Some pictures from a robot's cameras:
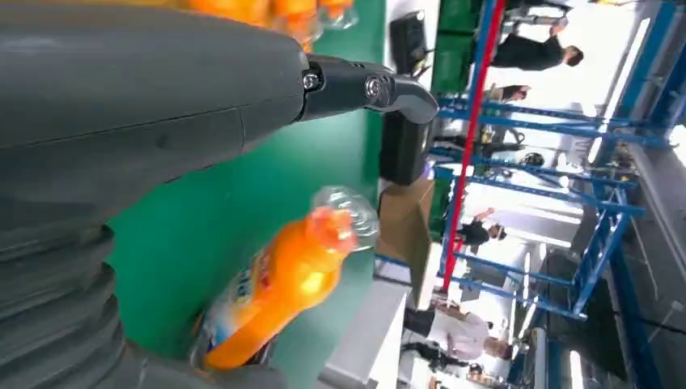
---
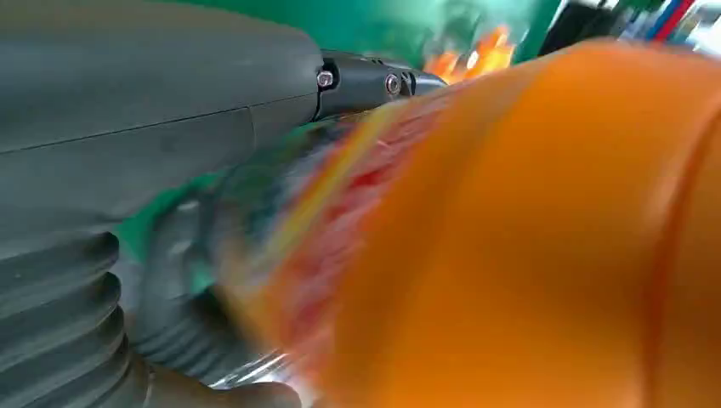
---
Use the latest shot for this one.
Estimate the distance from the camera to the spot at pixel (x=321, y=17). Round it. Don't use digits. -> Thirty centimetres
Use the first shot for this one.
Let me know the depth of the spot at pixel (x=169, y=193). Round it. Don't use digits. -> Thirty-seven centimetres
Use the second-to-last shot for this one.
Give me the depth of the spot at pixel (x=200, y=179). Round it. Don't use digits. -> Forty centimetres
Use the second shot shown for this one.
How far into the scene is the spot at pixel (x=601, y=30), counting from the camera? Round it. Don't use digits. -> Seventy-four centimetres
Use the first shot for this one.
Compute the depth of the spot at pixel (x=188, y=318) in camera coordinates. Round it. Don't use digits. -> Forty-three centimetres
